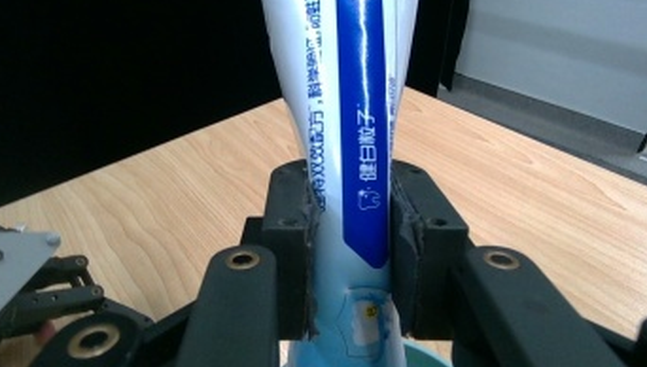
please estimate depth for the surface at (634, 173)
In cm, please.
I'd say 134.0 cm.
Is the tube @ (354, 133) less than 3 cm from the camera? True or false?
False.
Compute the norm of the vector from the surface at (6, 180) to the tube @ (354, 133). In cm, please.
Looks like 85.3 cm.
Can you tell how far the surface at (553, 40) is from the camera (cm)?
It's about 142.3 cm away.
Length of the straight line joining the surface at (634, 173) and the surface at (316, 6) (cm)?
I'd say 160.8 cm.
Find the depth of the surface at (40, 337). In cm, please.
Looks like 26.1 cm.
